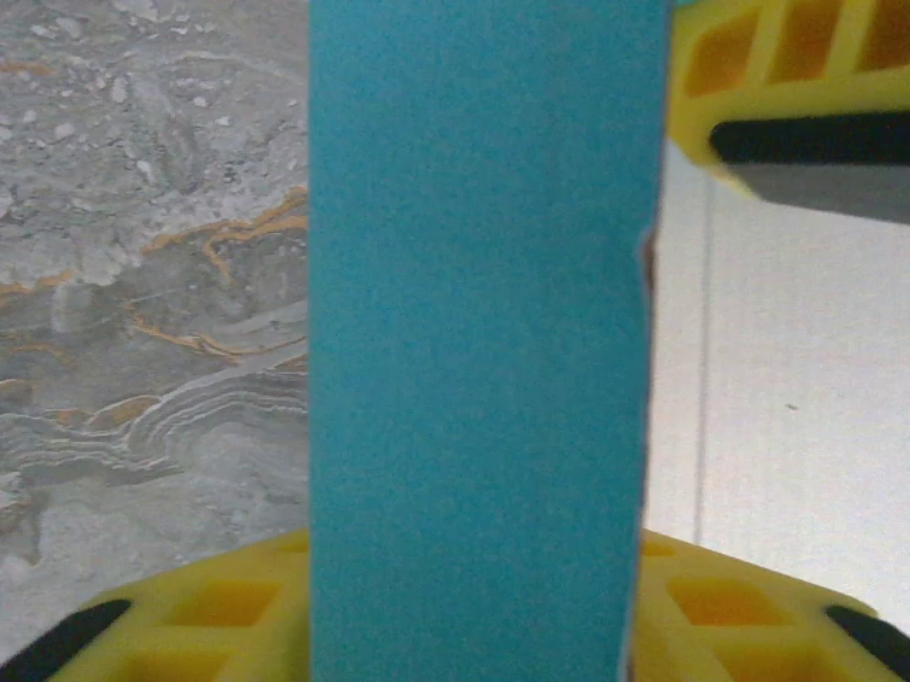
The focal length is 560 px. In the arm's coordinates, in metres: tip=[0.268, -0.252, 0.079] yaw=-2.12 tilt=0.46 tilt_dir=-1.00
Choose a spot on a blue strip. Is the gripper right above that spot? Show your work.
Blue strip: pixel (485, 145)
Spot straight below the gripper: (469, 551)
Error right in the picture ≈ -0.006 m, after correcting for the viewing angle (in raw pixels, the point is right of the landing spot)
Error up in the picture ≈ 0.055 m
Picture right, in the arm's axes = (cos(yaw), sin(yaw)) = (cos(-2.12), sin(-2.12)) = (-0.522, -0.853)
Picture up, in the arm's axes = (-sin(yaw), cos(yaw)) = (0.853, -0.522)
Move = error right × picture right + error up × picture up = -0.006 × (-0.522, -0.853) + 0.055 × (0.853, -0.522) = (0.050, -0.024) m
Target = tip + move = (0.268, -0.252) + (0.050, -0.024) = (0.318, -0.276) m
Distance to move = √(0.050² + (-0.024)²) = 0.055 m
Lined up (within 0.02 m)? 0.055 ≥ 0.02, so no
